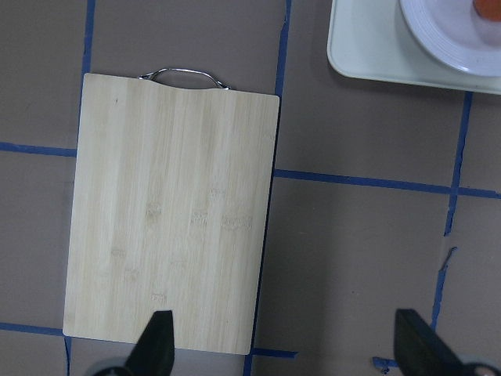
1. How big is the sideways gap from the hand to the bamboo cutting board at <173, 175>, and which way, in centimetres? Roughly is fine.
Best guess: 11 cm left.
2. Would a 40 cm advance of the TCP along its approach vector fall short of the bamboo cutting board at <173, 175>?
No
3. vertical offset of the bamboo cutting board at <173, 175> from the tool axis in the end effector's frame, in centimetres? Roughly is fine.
Move the gripper 4 cm up.
